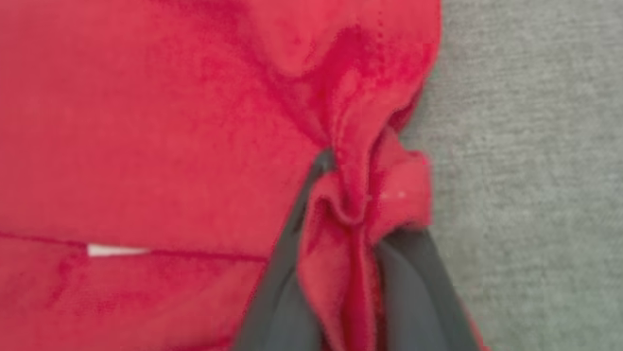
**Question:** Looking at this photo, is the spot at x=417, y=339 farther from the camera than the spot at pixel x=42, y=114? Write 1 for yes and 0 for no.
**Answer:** 0

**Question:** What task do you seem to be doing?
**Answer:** You seem to be gripping a piece of red cloth, perhaps to fold or move it.

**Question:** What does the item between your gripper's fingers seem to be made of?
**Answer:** Soft fabric

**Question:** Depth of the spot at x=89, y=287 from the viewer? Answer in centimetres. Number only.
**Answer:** 10.0

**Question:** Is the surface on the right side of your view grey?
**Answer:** Yes, it's grey.

